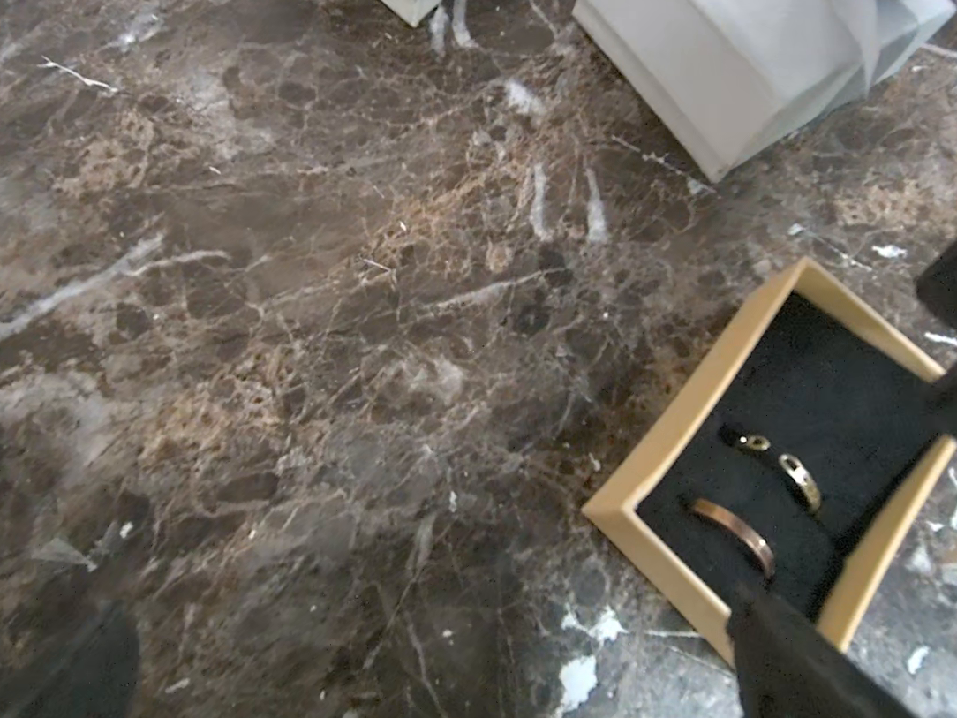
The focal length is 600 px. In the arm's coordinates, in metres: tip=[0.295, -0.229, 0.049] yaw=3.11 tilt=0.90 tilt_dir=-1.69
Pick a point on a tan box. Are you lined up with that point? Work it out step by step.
Tan box: at (612, 506)
Going straight down, the gripper lands at: (414, 615)
Gap right in the image: about 0.040 m
Gap up in the image: about 0.019 m
Image right, in the arm's axes = (cos(yaw), sin(yaw)) = (cos(3.11), sin(3.11)) = (-1.000, 0.032)
Image up, in the arm's axes = (-sin(yaw), cos(yaw)) = (-0.032, -1.000)
Move = gap right * image right + gap up * image up = 0.040 * (-1.000, 0.032) + 0.019 * (-0.032, -1.000) = (-0.041, -0.018) m
New position = tip + move = (0.295, -0.229) + (-0.041, -0.018) = (0.254, -0.247) m
Length of the move = sqrt((-0.041)^2 + (-0.018)^2) = 0.045 m
Lined up (within 0.02 m)? 0.045 >= 0.02, so no
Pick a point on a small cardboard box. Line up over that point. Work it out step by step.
Small cardboard box: at (883, 355)
Going straight down, the gripper lands at: (414, 615)
Gap right in the image: about 0.108 m
Gap up in the image: about 0.050 m
Image right, in the arm's axes = (cos(yaw), sin(yaw)) = (cos(3.11), sin(3.11)) = (-1.000, 0.032)
Image up, in the arm's axes = (-sin(yaw), cos(yaw)) = (-0.032, -1.000)
Move = gap right * image right + gap up * image up = 0.108 * (-1.000, 0.032) + 0.050 * (-0.032, -1.000) = (-0.110, -0.047) m
New position = tip + move = (0.295, -0.229) + (-0.110, -0.047) = (0.185, -0.276) m
Length of the move = sqrt((-0.110)^2 + (-0.047)^2) = 0.120 m
Lined up before moving (within 0.02 m)? 0.120 >= 0.02, so no
